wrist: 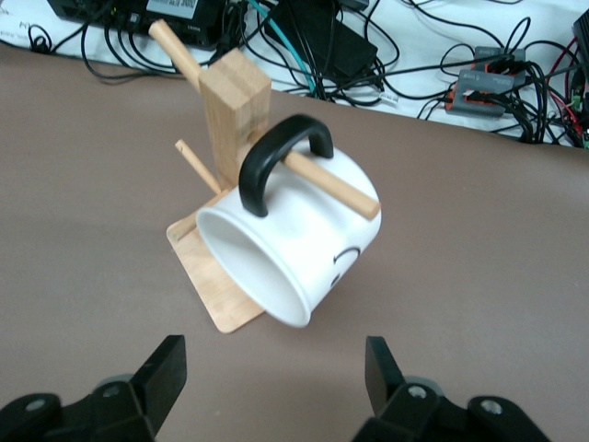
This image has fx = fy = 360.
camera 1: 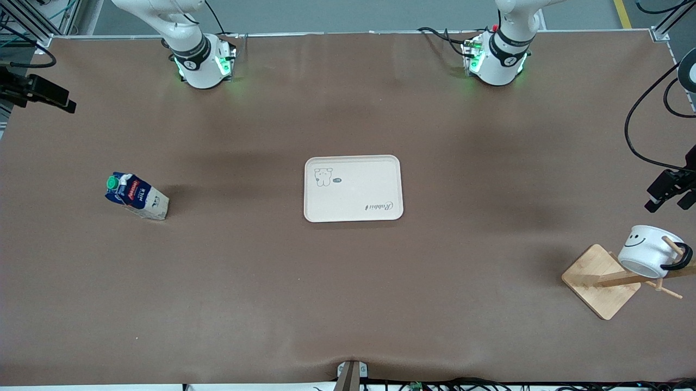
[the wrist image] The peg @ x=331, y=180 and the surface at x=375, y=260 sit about 0.360 m from each other.
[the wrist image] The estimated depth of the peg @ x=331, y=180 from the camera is 0.165 m.
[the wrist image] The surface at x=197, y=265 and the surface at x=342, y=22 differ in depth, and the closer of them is the surface at x=197, y=265.
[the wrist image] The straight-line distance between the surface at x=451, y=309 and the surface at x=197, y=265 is 0.352 m.
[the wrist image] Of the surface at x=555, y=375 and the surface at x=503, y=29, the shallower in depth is the surface at x=555, y=375.
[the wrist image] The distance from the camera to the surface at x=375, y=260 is 0.505 m.
